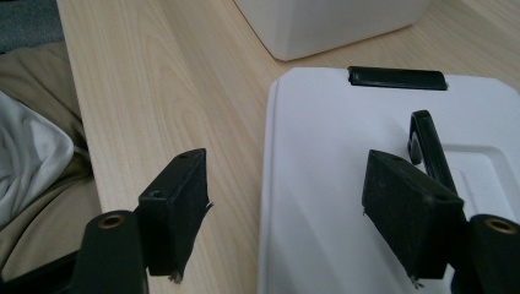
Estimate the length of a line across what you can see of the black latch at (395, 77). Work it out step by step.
Physical size ≈ 6.7 cm
Edges: (349, 75), (443, 81)
Apparent size = √((443 - 349)² + (81 - 75)²) = 94 px
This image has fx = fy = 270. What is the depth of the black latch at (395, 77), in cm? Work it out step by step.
Distance = focal length · physical size / apparent size = 270 · 6.7 / 94 = 19.2 cm
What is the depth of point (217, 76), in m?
0.220
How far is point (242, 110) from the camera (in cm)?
20.5
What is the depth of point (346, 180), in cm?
15.1
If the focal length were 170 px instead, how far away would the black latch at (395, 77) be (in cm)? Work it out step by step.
Distance = focal length · physical size / apparent size = 170 · 6.7 / 94 = 12.1 cm
